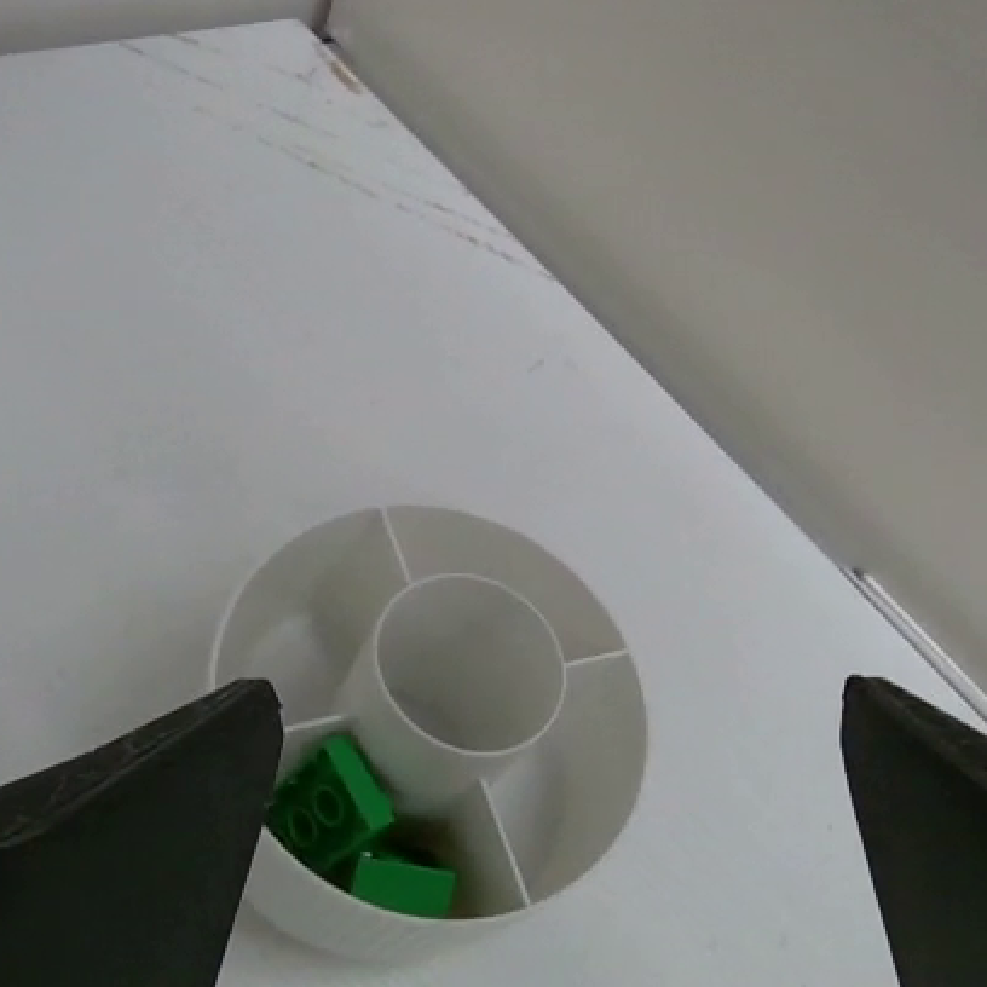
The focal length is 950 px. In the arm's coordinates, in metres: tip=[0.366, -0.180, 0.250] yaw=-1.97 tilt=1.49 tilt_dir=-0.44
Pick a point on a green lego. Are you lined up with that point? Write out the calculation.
Green lego: at (332, 809)
Where the gripper would land if lowered vertically: (267, 985)
Error right in the picture ≈ 0.000 m
Error up in the picture ≈ 0.039 m
Picture right, in the arm's axes = (cos(yaw), sin(yaw)) = (cos(-1.97), sin(-1.97)) = (-0.389, -0.921)
Picture up, in the arm's axes = (-sin(yaw), cos(yaw)) = (0.921, -0.389)
Move = error right × picture right + error up × picture up = 0.000 × (-0.389, -0.921) + 0.039 × (0.921, -0.389) = (0.036, -0.015) m
Target = tip + move = (0.366, -0.180) + (0.036, -0.015) = (0.402, -0.195) m
Distance to move = √(0.036² + (-0.015)²) = 0.039 m
Lined up (within 0.02 m)? 0.039 ≥ 0.02, so no
